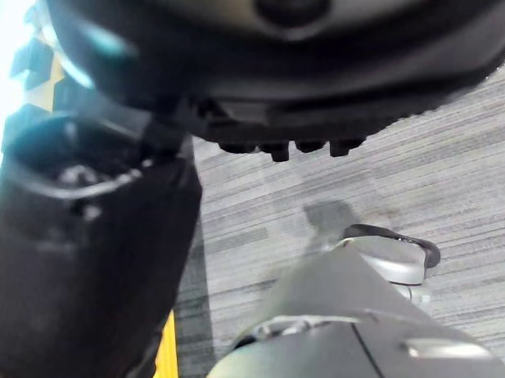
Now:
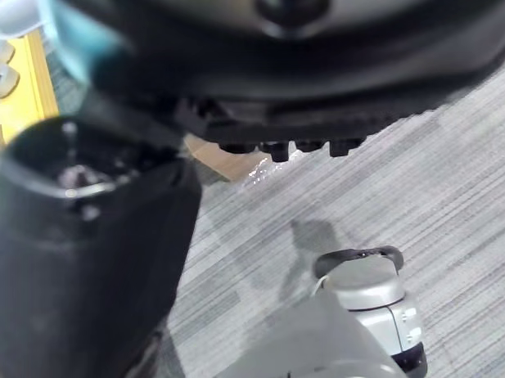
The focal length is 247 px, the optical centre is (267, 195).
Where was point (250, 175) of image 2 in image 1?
hidden
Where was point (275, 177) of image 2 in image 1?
hidden
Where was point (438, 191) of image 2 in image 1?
out of view
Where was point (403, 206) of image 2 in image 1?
[467, 201]
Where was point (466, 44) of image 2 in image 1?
on the gripper
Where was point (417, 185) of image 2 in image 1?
[493, 184]
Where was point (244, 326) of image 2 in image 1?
[265, 259]
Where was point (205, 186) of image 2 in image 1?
hidden
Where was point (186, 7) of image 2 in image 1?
on the gripper
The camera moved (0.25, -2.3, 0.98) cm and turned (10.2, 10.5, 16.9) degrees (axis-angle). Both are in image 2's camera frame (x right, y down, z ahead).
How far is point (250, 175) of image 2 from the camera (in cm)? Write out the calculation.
In image 1: hidden, so can't triangulate
Depth ≈ 65.0 cm
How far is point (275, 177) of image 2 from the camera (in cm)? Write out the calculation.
In image 1: hidden, so can't triangulate
Depth ≈ 63.1 cm
